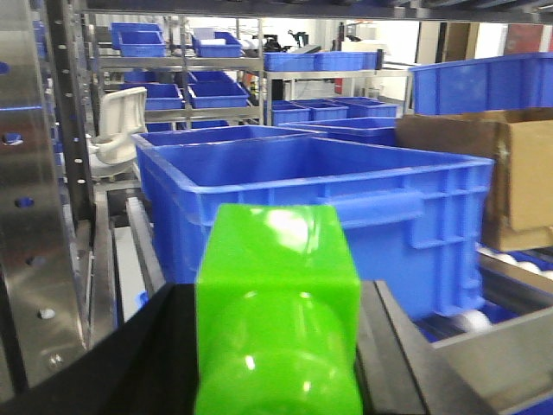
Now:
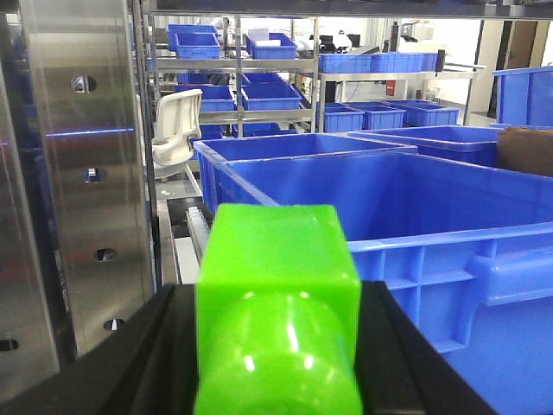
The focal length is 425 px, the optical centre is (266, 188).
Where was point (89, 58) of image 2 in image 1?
[0, 47]
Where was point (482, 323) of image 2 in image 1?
hidden
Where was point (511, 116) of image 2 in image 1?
[424, 107]
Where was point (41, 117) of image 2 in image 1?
out of view
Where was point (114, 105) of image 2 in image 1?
[21, 83]
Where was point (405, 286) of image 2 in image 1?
hidden
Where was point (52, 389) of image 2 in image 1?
on the gripper
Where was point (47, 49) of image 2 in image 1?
out of view
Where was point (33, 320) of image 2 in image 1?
out of view
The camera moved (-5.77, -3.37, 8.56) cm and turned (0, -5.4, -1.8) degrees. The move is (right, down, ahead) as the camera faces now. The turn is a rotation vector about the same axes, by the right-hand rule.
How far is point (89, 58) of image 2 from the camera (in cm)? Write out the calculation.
Same point in image 1: (0, 47)
Lens distortion: small
Corrected for the turn = (0, 47) rotated by (0, 5.4, 1.8) degrees = (57, 47)
Shift in x = 57 − 89 = -32 px
Pixels from centre = 57 − 266 = -209 px
Depth = (focal length × move right − pixels from centre × move ahead) / shift = (425 × (-5.77) − (-209) × 8.56) / (-32) = (-2452.25 − (-1789.04)) / (-32) = -663.21 / (-32) = 20.7 cm
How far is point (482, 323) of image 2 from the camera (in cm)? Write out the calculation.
Same point in image 1: hidden, so can't triangulate
Depth ≈ 30.2 cm
